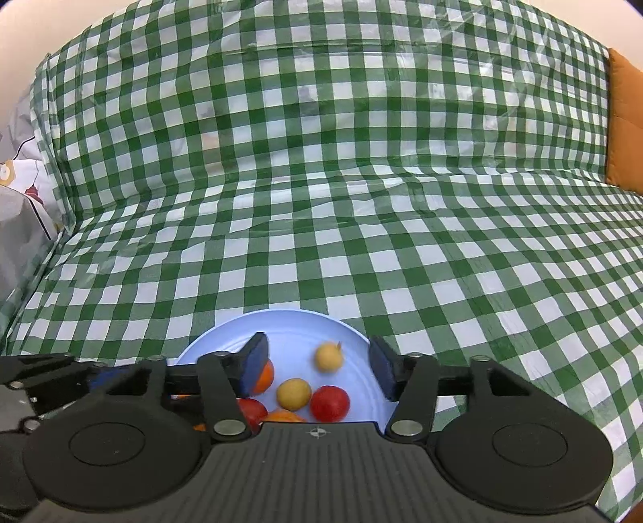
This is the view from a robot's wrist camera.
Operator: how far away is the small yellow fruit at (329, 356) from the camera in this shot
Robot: In camera coordinates, the small yellow fruit at (329, 356) has a depth of 25.0 cm.
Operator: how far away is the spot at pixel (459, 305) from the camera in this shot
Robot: In camera coordinates, the spot at pixel (459, 305) has a depth of 30.8 cm.
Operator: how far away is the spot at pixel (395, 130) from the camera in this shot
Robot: In camera coordinates, the spot at pixel (395, 130) has a depth of 51.2 cm.
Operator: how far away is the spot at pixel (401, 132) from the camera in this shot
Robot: In camera coordinates, the spot at pixel (401, 132) has a depth of 51.5 cm.
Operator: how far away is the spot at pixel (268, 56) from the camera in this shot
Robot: In camera coordinates, the spot at pixel (268, 56) has a depth of 42.4 cm.
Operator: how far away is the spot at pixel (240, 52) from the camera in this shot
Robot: In camera coordinates, the spot at pixel (240, 52) has a depth of 40.9 cm.
